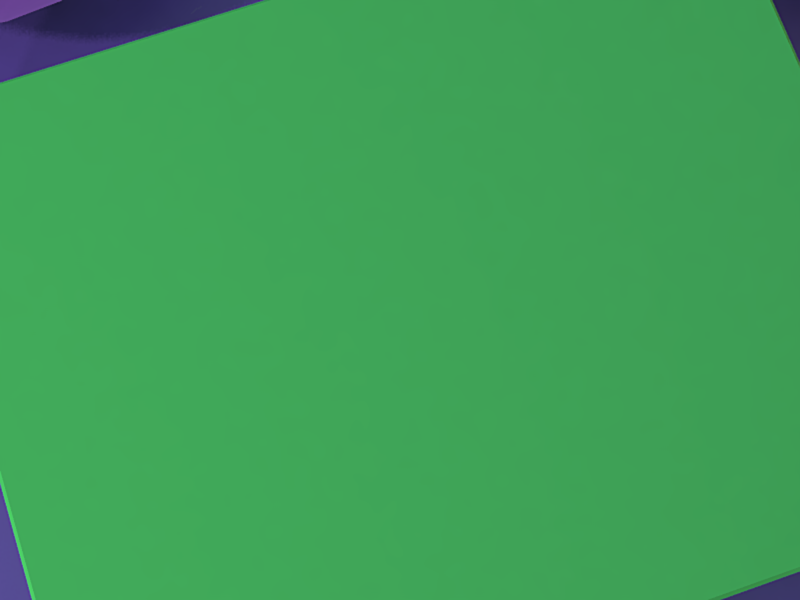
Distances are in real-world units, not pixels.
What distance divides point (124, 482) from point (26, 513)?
19 millimetres

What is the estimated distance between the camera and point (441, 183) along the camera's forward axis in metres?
0.287

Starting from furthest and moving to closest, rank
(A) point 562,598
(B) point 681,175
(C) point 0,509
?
(C) point 0,509 → (B) point 681,175 → (A) point 562,598

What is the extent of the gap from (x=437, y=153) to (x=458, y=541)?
0.258 ft

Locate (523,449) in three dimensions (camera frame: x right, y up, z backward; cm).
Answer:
(2.4, -2.9, -27.4)

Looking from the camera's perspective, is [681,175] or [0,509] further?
[0,509]

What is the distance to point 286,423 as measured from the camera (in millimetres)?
275

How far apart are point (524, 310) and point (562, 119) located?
0.136ft

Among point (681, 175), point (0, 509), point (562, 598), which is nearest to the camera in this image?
point (562, 598)

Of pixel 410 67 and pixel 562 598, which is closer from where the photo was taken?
pixel 562 598

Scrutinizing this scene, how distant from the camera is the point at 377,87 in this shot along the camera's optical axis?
0.292 metres

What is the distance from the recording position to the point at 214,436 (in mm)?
274

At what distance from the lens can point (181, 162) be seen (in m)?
0.288

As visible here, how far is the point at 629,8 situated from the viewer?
29.6 centimetres

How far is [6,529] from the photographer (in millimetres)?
316

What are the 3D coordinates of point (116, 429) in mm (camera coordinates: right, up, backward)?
(-55, -25, -274)

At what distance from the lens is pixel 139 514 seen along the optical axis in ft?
0.887

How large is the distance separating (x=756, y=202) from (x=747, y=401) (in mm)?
41

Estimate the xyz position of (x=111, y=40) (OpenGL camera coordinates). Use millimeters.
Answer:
(-71, 64, -345)

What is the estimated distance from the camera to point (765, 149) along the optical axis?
0.289 meters

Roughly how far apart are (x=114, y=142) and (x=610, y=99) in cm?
10.3

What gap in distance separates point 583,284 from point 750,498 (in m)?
0.053

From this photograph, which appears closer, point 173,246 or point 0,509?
point 173,246
